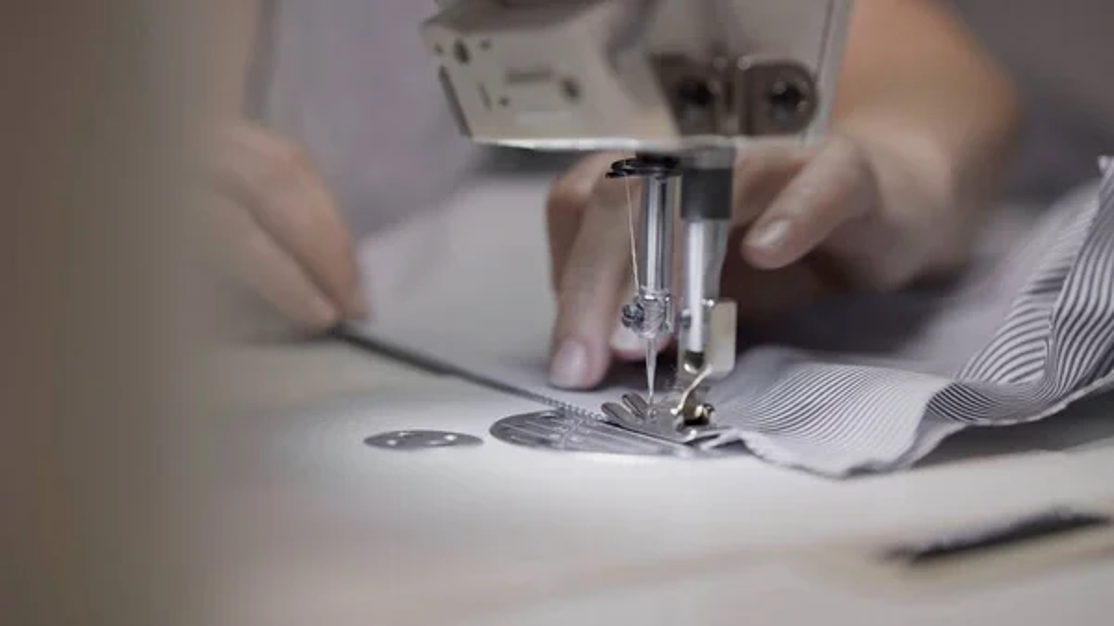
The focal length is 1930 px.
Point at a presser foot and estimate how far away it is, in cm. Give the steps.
Pixel: (667, 417)
Edges: (604, 411), (728, 430)
Size in pixels = √((728 - 604)² + (430 - 411)²) = 125 px
Actual size ≈ 2.7 cm
Distance = focal length · actual size / size in pixels = 1930 · 2.7 / 125 = 41.7 cm
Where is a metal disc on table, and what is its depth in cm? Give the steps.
Pixel: (422, 441)
Edges: (364, 441), (481, 439)
Size in pixels = √((481 - 364)² + (441 - 439)²) = 117 px
Actual size ≈ 2.5 cm
Distance = focal length · actual size / size in pixels = 1930 · 2.5 / 117 = 41.2 cm
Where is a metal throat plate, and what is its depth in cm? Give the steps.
Pixel: (591, 437)
Edges: (492, 426), (736, 454)
Size in pixels = √((736 - 492)² + (454 - 426)²) = 246 px
Actual size ≈ 5.3 cm
Distance = focal length · actual size / size in pixels = 1930 · 5.3 / 246 = 41.6 cm
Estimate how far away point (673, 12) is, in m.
0.369
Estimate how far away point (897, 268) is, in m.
0.530
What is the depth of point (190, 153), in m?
0.247
